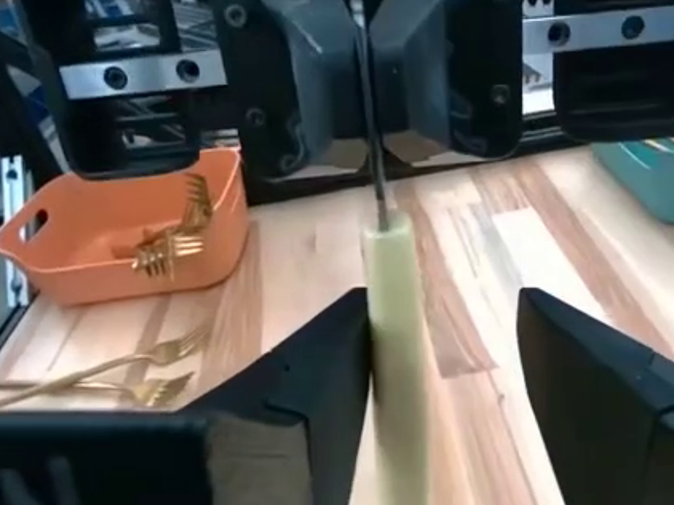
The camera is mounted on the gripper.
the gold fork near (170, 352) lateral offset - Left: 20 centimetres.
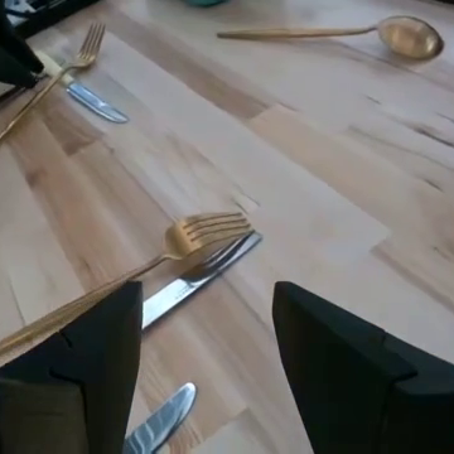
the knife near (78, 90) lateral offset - Left: 12 centimetres.
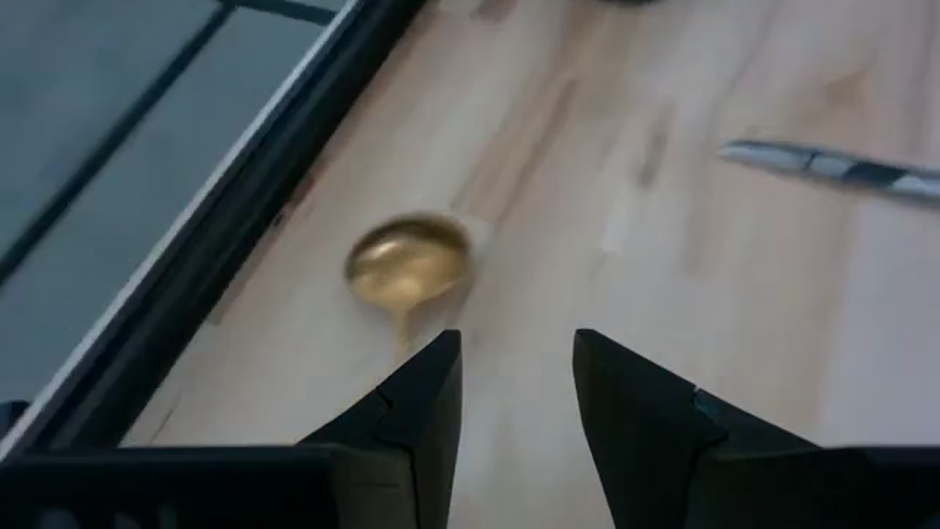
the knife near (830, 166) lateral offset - Right: 13 centimetres.
